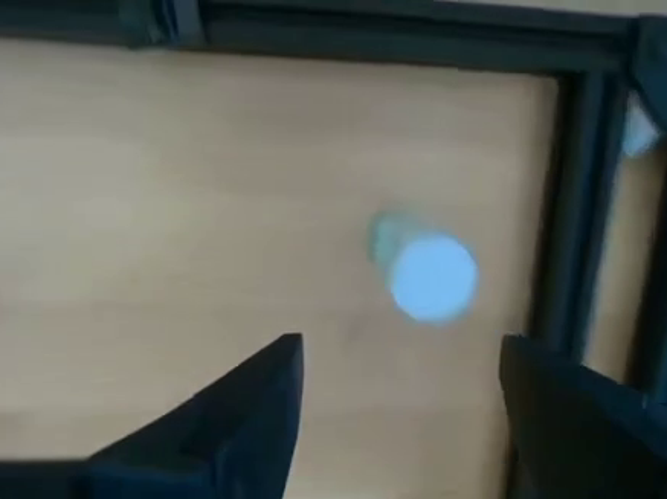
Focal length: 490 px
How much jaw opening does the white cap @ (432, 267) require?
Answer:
2.7 cm
